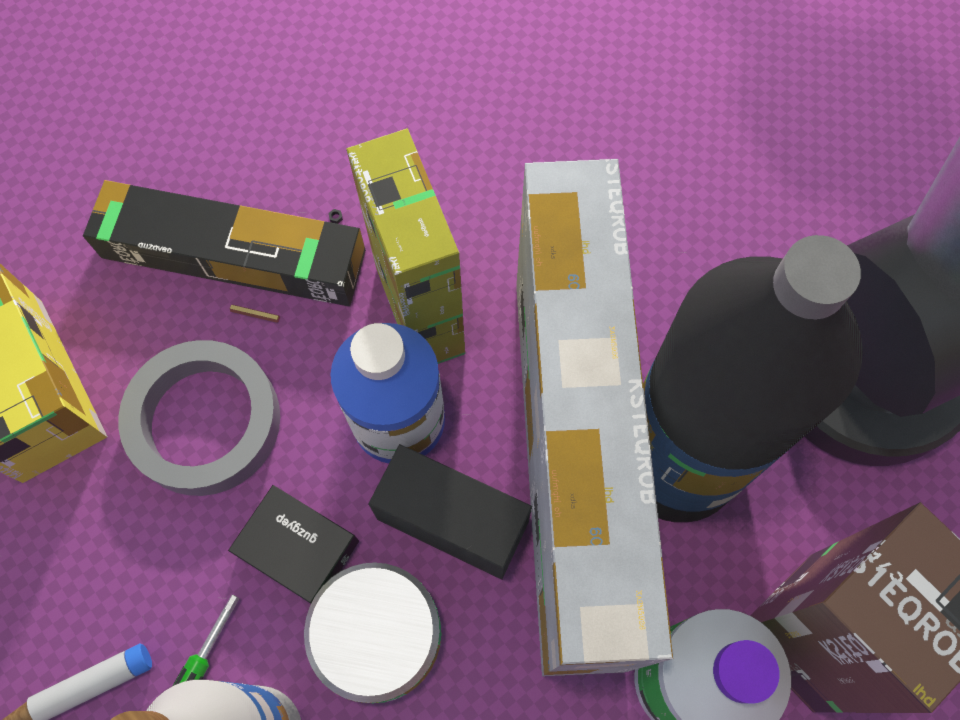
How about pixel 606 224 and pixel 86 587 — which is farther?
pixel 86 587

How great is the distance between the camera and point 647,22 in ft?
2.634

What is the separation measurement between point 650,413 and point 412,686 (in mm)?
227

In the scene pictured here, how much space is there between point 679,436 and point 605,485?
0.159ft

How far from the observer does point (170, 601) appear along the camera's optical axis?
646 millimetres

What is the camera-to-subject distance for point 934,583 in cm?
47.3

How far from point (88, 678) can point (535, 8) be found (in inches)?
23.91

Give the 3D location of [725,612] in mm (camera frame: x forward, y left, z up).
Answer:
(534, -135, -139)

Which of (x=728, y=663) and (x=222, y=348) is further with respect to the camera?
(x=222, y=348)

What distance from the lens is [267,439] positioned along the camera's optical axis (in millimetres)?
663

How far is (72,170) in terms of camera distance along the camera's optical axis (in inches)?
29.87

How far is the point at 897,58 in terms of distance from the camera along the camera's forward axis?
78.9 cm

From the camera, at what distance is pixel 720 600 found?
64.4 centimetres

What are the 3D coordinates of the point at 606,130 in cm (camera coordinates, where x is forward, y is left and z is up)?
(76.8, -10.0, 18.2)

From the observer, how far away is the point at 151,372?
676 mm

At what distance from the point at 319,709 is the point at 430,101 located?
18.24 inches

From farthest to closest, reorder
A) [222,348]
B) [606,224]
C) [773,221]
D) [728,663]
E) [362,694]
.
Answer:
1. [773,221]
2. [222,348]
3. [362,694]
4. [606,224]
5. [728,663]
